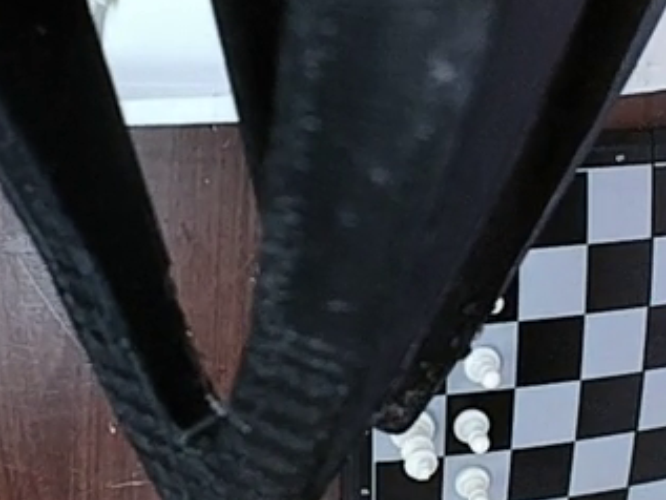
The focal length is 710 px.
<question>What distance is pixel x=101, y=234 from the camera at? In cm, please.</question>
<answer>~6.2 cm</answer>
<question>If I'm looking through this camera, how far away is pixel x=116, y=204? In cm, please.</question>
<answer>~6.4 cm</answer>
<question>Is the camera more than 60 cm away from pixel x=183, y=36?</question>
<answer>No</answer>
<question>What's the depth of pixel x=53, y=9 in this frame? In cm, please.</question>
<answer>~5.9 cm</answer>
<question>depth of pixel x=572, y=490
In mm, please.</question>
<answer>~325 mm</answer>
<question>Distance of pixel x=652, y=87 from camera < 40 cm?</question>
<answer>Yes</answer>
